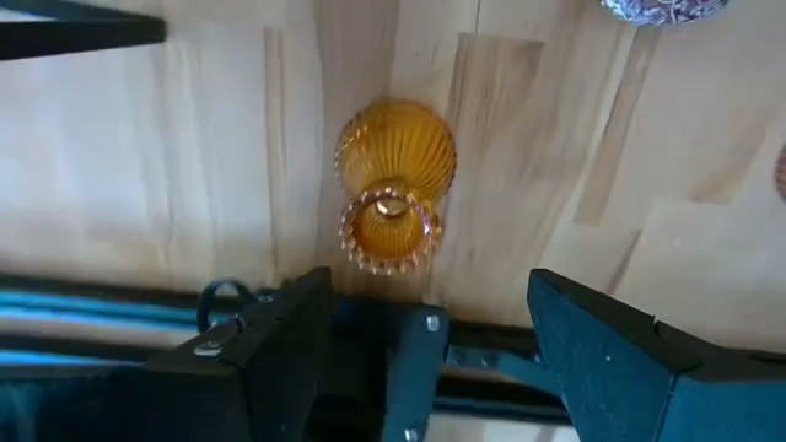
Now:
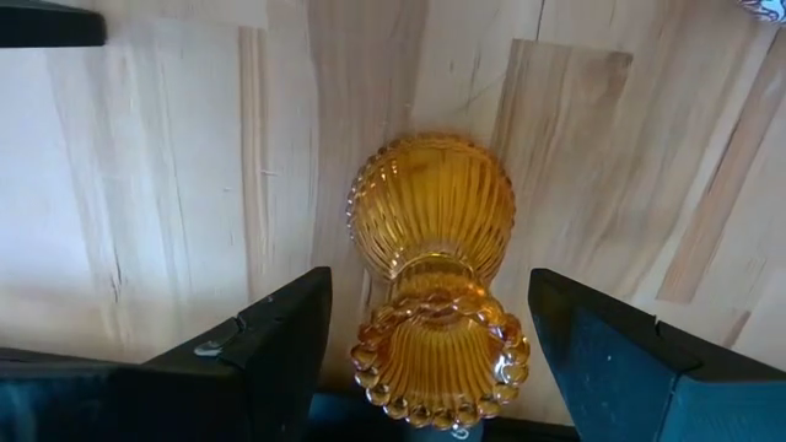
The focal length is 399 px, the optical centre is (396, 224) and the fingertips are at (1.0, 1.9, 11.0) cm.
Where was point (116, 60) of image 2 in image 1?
[173, 53]
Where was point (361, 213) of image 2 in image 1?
[345, 159]
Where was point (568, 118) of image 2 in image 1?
[501, 88]
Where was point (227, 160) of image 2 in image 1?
[255, 126]
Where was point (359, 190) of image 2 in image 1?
[342, 144]
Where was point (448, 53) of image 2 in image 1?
[415, 43]
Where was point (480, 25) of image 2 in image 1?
[436, 23]
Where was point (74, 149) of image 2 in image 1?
[140, 120]
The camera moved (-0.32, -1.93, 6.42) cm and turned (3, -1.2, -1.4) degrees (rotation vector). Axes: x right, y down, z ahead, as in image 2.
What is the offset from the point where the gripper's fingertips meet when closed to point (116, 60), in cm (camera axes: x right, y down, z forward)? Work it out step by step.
Same point in image 1: (173, 53)
Lens distortion: small
With the camera's turn undone = (173, 53) rotated by (-3, 1.2, 1.4) degrees = (192, 74)
Parallax in x = 192 - 116 = 76 px
Pixels from centre = 192 - 396 = -204 px
Depth = (focal length * move right - pixels from centre * move ahead) / parallax = (399 * (-0.32) - (-204) * 6.42) / 76 = (-127.68 - (-1309.68)) / 76 = 1182 / 76 = 15.6 cm
Right of the camera ≈ -11.1 cm
Down from the camera ≈ -6.5 cm
Offset = (right, down, depth) - fingertips = (-11.1, -6.5, 15.6) - (1.0, 1.9, 11.0) = (-12.1, -8.4, 4.6) cm
If I closed now, would that point be between the fingertips? no
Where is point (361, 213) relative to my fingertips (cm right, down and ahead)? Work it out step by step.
Same point in image 1: (345, 159)
Lens distortion: small
With the camera's turn undone = (345, 159) rotated by (-3, 1.2, 1.4) degrees = (355, 179)
Parallax in y = 179 - 213 = -34 px
Pixels from centre = 179 - 224 = -45 px
Depth = (focal length * move down - pixels from centre * move ahead) / parallax = (399 * (-1.93) - (-45) * 6.42) / (-34) = (-770.07 - (-288.9)) / (-34) = -481.17 / (-34) = 14.2 cm
Right of the camera = (x - centre x) * depth / focal length = (361 - 396) * 14.2 / 399 = -1.2 cm
Down from the camera = (y - centre y) * depth / focal length = (213 - 224) * 14.2 / 399 = -0.4 cm
Offset = (right, down, depth) - fingertips = (-1.2, -0.4, 14.2) - (1.0, 1.9, 11.0) = (-2.2, -2.3, 3.2) cm
If I closed now, would that point be between the fingertips? no
